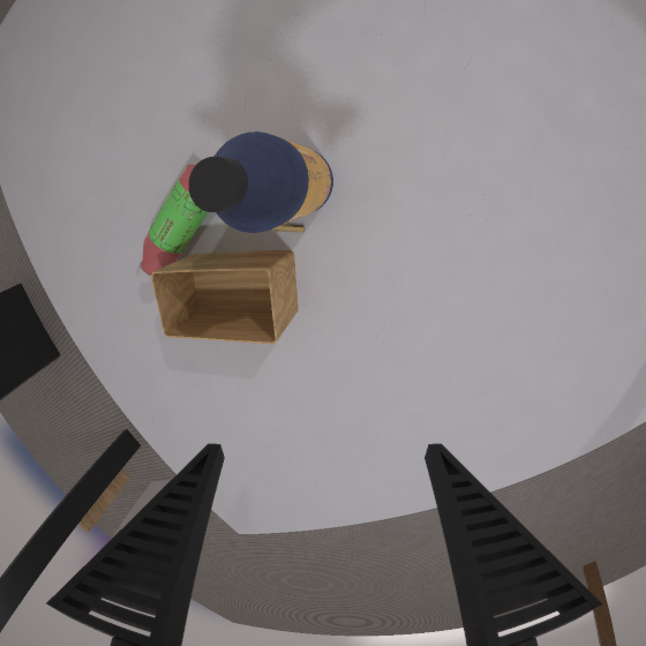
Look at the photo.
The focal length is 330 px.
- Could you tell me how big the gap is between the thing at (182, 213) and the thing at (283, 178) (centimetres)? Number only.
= 4
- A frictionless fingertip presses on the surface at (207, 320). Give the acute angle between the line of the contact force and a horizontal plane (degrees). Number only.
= 0
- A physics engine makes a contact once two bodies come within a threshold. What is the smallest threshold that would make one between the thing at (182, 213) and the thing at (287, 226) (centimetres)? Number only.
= 6
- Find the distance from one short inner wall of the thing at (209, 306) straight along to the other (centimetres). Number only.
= 13
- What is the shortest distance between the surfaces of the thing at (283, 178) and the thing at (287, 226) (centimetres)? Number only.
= 1
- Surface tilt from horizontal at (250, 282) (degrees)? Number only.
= 0
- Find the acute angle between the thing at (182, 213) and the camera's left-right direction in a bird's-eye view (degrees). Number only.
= 48
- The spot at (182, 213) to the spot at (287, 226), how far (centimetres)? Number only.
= 11
